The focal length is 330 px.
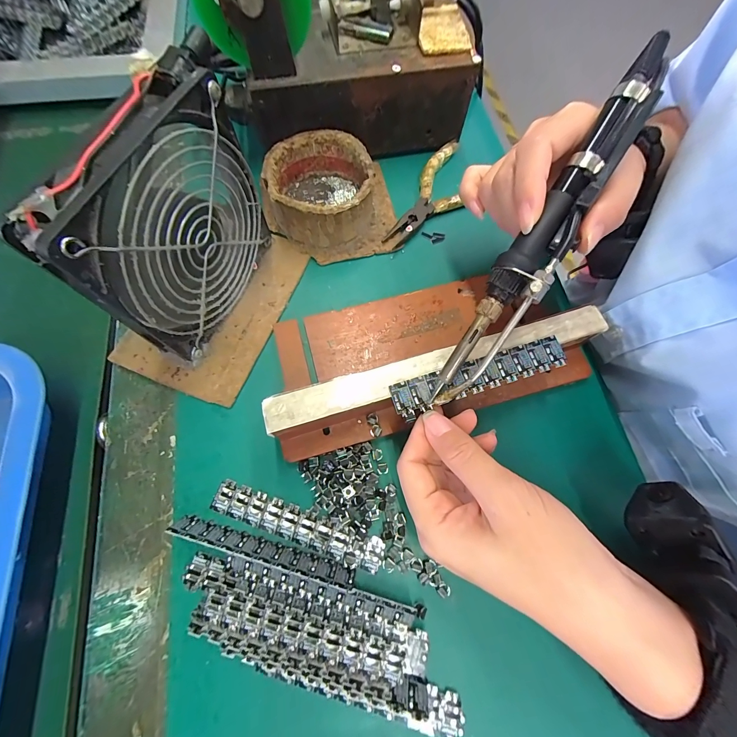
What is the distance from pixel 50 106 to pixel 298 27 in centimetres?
29.4

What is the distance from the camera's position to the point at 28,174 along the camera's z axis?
0.33 metres

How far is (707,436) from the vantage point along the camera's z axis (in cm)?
16.5

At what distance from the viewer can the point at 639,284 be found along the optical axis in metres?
0.20

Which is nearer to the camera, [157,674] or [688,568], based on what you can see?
[688,568]

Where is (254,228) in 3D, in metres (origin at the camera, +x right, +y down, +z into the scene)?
(-0.082, -0.101, 0.235)

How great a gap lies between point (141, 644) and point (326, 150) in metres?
0.36

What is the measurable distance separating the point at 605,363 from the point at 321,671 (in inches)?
10.15

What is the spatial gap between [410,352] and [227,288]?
13.8cm

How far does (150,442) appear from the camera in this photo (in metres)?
0.22

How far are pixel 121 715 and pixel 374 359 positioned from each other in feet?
0.79

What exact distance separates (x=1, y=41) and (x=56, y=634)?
1.844 feet

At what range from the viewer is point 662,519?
0.16m

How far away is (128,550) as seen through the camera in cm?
19.7

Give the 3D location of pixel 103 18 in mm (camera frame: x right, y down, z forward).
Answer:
(-272, -360, 334)

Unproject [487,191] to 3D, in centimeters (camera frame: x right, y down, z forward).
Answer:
(7.3, -10.8, 19.8)

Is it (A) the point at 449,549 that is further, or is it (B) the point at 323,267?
(B) the point at 323,267

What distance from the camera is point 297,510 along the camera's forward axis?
0.664 ft

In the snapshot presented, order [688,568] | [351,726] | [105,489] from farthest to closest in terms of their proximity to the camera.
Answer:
[105,489]
[351,726]
[688,568]

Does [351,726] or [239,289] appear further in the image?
[239,289]

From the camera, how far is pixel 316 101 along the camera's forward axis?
250 mm

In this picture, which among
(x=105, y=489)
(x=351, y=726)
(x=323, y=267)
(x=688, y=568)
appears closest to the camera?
(x=688, y=568)

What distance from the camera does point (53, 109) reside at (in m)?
0.32
